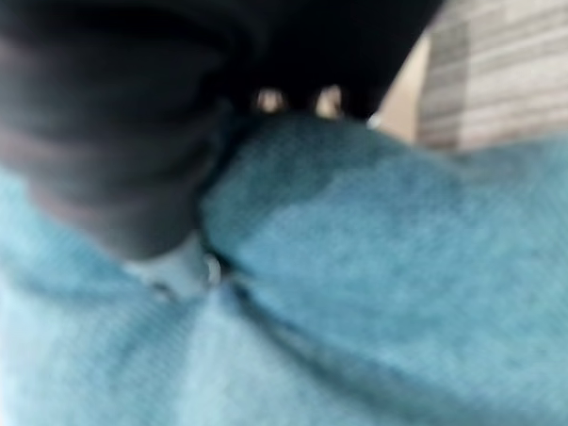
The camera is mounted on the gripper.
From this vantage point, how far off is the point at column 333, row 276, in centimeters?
10.1 centimeters
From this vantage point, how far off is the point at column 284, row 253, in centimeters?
10.1 centimeters
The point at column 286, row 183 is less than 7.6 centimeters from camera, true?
no
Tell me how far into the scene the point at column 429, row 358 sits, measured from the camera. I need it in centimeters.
10.3 centimeters
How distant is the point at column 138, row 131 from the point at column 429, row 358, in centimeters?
11.2 centimeters
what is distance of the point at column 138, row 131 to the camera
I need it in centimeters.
5.6 centimeters
